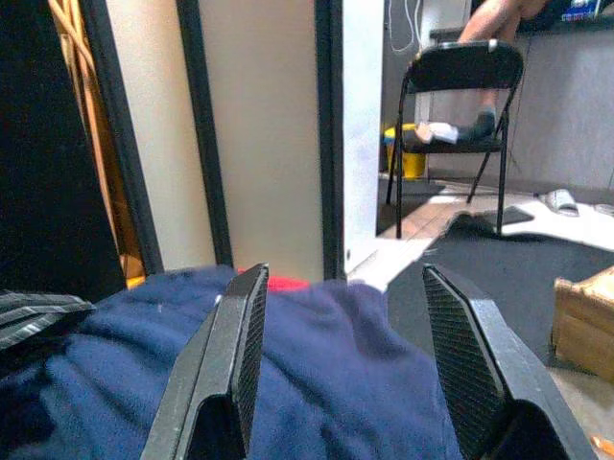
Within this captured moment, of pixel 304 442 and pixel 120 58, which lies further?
pixel 120 58

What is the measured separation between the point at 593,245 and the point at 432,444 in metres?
1.565

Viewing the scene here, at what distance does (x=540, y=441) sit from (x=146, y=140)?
85.3 centimetres

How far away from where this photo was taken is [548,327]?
38.92 inches

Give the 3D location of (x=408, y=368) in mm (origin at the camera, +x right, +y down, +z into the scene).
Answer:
(53, 76, 203)

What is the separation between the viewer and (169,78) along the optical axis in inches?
32.36

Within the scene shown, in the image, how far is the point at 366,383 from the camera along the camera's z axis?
18.8cm

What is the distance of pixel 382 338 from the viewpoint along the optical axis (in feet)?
0.739

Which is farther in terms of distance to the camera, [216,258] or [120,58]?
[216,258]

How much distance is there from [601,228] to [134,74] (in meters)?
1.700

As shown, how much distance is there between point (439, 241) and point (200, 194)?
94.5 centimetres

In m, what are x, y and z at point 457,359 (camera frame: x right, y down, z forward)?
(0.034, 0.031, 0.088)

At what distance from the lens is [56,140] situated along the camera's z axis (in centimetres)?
32.3

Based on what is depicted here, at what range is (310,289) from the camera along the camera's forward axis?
0.917 feet

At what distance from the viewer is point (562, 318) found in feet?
2.837

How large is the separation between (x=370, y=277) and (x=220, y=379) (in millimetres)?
1226

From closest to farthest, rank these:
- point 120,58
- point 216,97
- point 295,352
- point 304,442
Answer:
1. point 304,442
2. point 295,352
3. point 120,58
4. point 216,97

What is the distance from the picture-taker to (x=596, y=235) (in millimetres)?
1464

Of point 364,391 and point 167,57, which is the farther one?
point 167,57

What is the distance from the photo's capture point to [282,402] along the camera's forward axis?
0.550ft

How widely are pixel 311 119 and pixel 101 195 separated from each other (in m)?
0.701

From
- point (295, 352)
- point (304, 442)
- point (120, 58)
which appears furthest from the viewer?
point (120, 58)

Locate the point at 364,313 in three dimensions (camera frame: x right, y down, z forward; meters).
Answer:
(0.036, 0.057, 0.245)
